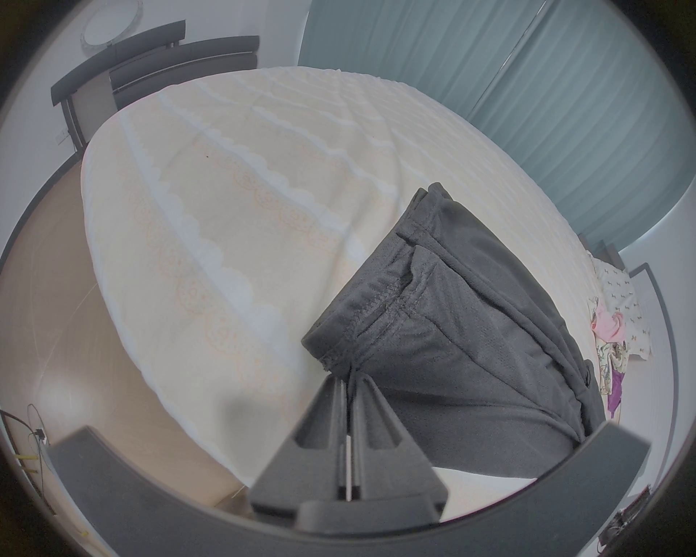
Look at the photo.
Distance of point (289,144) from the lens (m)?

0.162 meters

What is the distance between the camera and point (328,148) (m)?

0.176 meters

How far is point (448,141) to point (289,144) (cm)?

36.6 centimeters

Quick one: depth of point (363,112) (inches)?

10.2 inches

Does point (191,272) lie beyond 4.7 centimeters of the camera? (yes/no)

yes

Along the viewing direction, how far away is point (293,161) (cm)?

15.2 centimeters

